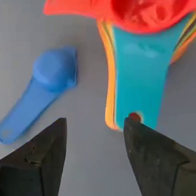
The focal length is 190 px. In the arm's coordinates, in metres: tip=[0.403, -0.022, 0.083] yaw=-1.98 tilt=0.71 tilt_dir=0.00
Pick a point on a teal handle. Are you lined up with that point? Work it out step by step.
Teal handle: at (138, 105)
Going straight down, the gripper lands at: (117, 135)
Error right in the image ≈ 0.024 m
Error up in the image ≈ 0.018 m
Image right, in the arm's axes = (cos(yaw), sin(yaw)) = (cos(-1.98), sin(-1.98)) = (-0.398, -0.917)
Image up, in the arm's axes = (-sin(yaw), cos(yaw)) = (0.917, -0.398)
Move = error right · image right + error up · image up = 0.024 · (-0.398, -0.917) + 0.018 · (0.917, -0.398) = (0.007, -0.029) m
Target = tip + move = (0.403, -0.022) + (0.007, -0.029) = (0.410, -0.051) m
Length of the move = √(0.007² + (-0.029)²) = 0.030 m
Lined up (within 0.02 m)? 0.030 ≥ 0.02, so no
